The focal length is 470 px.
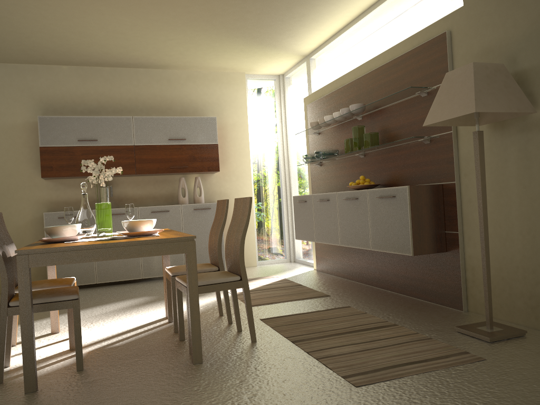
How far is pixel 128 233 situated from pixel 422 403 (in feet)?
6.55

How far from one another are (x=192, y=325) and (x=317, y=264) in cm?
361

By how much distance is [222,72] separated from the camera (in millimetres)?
7084

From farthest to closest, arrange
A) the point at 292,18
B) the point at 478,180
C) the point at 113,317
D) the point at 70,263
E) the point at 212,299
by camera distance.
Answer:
the point at 292,18, the point at 212,299, the point at 113,317, the point at 478,180, the point at 70,263

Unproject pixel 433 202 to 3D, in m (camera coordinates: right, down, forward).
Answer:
(1.35, 0.00, 3.86)

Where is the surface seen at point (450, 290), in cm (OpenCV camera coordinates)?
(149, 73, 388)

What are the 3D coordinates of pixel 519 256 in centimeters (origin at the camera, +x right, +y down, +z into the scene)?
(174, 37, 325)

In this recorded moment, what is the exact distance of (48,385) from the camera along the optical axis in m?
2.67

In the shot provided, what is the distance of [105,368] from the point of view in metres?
2.90

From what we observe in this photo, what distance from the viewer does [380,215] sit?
4180mm

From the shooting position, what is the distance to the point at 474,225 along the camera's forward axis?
3.63 metres

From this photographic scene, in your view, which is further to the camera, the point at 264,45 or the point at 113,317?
the point at 264,45

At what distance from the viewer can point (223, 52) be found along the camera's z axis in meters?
6.21

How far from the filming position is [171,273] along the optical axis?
365cm

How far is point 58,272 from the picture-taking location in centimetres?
596

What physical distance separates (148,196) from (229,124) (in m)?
1.62

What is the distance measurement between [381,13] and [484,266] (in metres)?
2.96

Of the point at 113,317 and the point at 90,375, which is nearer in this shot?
the point at 90,375

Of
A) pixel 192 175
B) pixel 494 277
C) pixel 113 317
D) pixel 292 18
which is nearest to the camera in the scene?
pixel 494 277

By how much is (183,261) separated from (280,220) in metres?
1.77

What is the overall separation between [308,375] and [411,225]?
1.70m

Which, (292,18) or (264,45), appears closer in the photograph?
(292,18)

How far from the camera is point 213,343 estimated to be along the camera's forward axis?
130 inches
